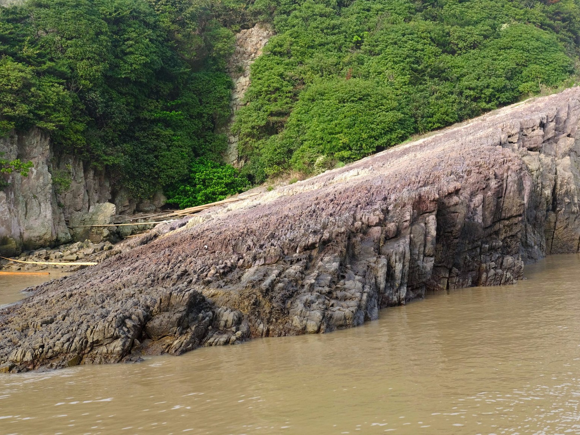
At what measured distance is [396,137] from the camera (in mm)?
31829

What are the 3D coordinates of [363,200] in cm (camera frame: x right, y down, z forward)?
(182, -42, 1485)

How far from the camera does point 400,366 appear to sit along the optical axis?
8259 mm

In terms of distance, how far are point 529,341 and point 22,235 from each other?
2249 cm

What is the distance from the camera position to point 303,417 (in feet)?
21.7

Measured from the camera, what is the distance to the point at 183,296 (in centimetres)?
1044

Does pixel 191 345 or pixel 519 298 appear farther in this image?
pixel 519 298

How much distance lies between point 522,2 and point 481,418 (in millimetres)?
41284

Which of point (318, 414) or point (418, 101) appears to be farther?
point (418, 101)

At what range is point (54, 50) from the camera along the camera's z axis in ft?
97.5

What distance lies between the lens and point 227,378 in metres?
8.25

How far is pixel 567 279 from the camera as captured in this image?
1531 cm

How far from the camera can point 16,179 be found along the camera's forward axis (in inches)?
1036

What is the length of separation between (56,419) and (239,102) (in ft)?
105

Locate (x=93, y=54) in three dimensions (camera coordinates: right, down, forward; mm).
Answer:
(-9849, -8177, 30264)

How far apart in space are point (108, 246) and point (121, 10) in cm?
1468

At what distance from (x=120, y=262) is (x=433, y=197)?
338 inches

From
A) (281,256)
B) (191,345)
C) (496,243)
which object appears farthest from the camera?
(496,243)

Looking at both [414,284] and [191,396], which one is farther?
[414,284]

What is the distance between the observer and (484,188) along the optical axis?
1616 centimetres

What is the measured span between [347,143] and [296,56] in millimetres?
8681

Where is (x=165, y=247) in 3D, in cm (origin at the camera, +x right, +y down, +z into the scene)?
(-339, 81, 1636)

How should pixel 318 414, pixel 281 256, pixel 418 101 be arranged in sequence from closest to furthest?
pixel 318 414 < pixel 281 256 < pixel 418 101
